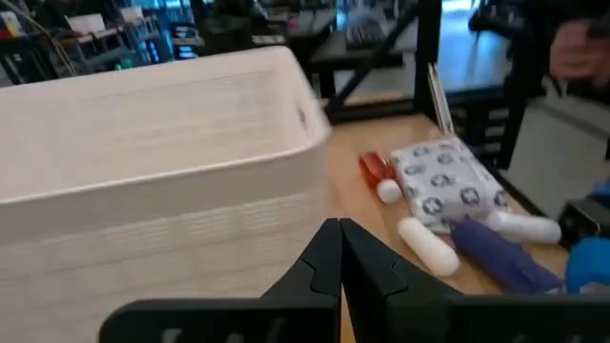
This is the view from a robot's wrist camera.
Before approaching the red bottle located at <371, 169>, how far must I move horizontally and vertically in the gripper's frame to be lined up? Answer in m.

Go 0.088m to the right and 0.102m down.

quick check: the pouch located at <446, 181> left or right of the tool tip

Right, as far as I can tell.

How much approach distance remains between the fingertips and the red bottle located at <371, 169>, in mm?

Around 363mm forward.

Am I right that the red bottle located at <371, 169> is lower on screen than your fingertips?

No.

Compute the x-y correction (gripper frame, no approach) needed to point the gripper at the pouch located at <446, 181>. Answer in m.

Shift 0.171m to the right and 0.091m down.

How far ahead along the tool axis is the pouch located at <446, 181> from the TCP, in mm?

280mm more.

